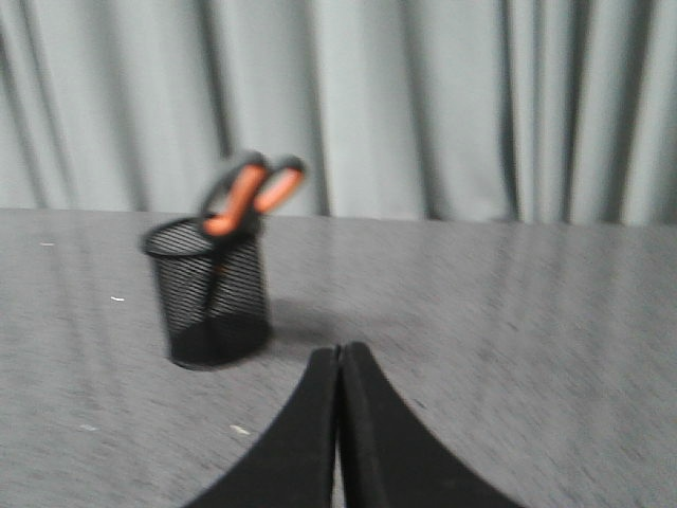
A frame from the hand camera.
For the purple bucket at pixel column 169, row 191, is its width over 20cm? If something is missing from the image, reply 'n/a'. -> n/a
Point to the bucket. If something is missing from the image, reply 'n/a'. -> column 211, row 296
